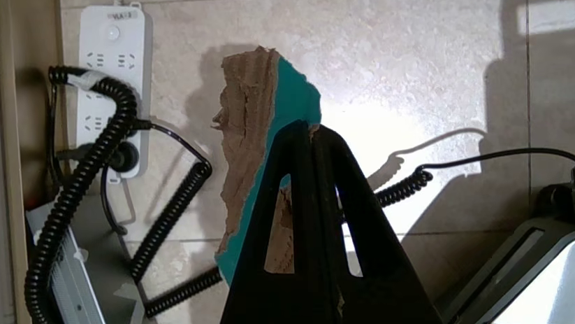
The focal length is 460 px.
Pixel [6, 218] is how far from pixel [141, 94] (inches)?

8.8

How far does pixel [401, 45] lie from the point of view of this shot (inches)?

24.4

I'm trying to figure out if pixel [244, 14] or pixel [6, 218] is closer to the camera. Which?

pixel [6, 218]

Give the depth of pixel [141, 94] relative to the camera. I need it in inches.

23.6

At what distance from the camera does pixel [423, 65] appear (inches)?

24.4

